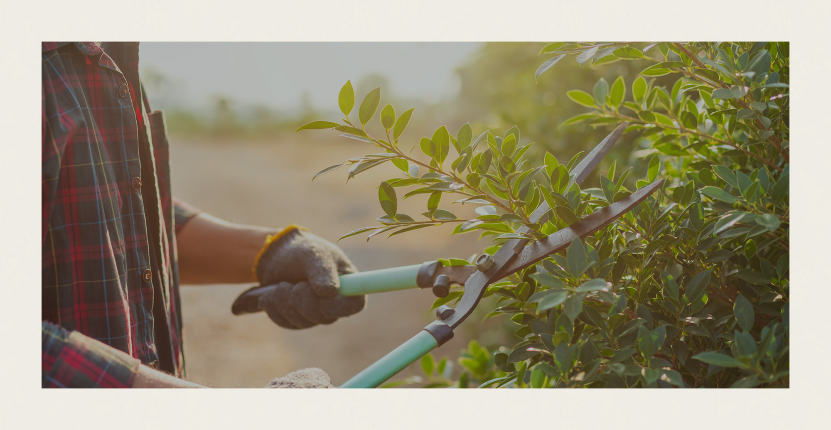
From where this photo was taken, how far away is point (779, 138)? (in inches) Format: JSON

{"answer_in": 20.4}

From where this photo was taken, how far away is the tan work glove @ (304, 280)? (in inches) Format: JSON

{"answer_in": 30.4}

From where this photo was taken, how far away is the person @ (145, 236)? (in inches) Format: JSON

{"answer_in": 24.8}

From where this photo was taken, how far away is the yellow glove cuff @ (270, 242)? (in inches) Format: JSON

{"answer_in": 31.3}

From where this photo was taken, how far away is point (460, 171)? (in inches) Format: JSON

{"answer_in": 19.2}

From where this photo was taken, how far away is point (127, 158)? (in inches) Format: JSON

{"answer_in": 24.3}

